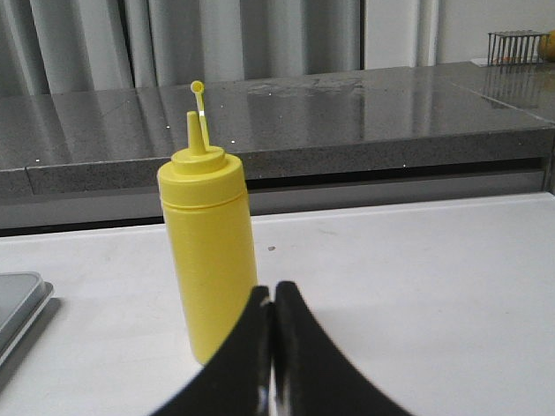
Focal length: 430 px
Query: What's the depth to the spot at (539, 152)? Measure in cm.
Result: 57.7 cm.
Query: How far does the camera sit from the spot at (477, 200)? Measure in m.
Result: 0.590 m.
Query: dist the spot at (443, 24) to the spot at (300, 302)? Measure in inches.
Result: 45.8 in.
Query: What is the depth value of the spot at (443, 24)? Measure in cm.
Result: 107.9 cm.
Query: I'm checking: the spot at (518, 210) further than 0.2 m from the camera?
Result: Yes.
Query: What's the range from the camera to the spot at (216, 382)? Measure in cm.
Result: 7.1 cm.
